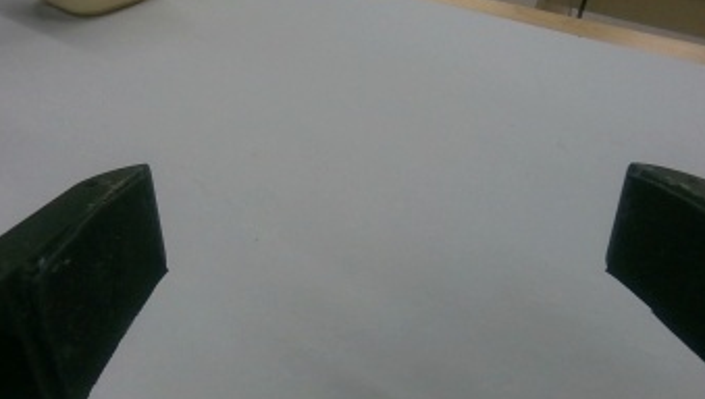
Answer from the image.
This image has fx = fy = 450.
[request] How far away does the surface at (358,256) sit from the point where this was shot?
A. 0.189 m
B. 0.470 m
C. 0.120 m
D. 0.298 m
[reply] A
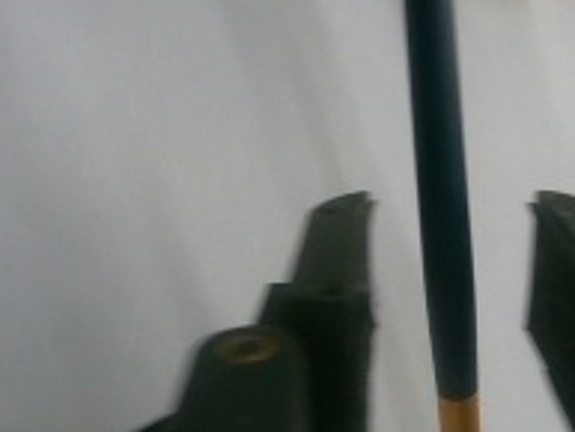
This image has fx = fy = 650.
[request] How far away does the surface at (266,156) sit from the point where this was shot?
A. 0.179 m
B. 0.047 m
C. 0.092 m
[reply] A
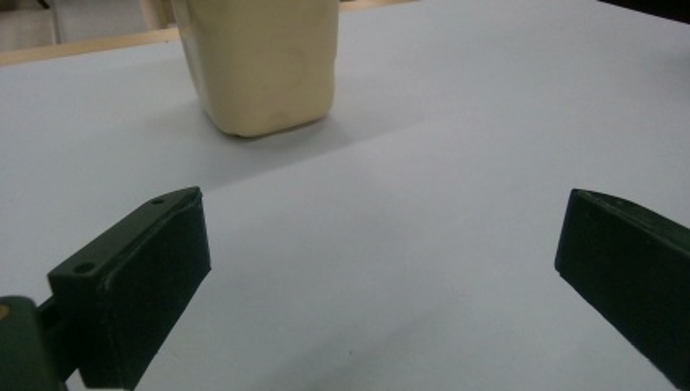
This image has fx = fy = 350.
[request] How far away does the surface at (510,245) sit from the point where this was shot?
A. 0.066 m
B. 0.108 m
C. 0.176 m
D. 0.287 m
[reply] C
